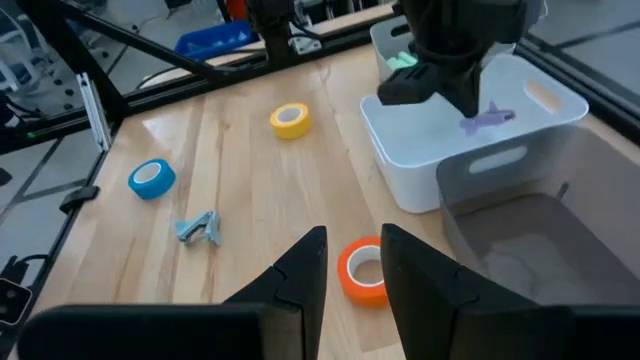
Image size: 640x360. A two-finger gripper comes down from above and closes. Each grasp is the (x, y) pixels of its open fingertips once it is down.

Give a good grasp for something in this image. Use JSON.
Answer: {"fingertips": [[268, 133], [317, 116]]}

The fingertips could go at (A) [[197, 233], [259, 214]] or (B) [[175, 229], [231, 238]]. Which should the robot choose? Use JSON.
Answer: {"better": "B", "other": "finger_hits_object"}

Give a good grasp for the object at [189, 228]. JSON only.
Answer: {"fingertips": [[177, 250], [227, 211]]}

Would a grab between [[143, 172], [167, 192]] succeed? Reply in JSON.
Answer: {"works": true}

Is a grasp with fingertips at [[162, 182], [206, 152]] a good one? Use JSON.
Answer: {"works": false, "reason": "finger_hits_object"}

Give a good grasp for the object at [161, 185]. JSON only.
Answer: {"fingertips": [[130, 198], [178, 165]]}

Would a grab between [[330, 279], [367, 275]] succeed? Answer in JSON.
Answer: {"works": true}

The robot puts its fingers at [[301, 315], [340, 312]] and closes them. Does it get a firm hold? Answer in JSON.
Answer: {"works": false, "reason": "misses"}

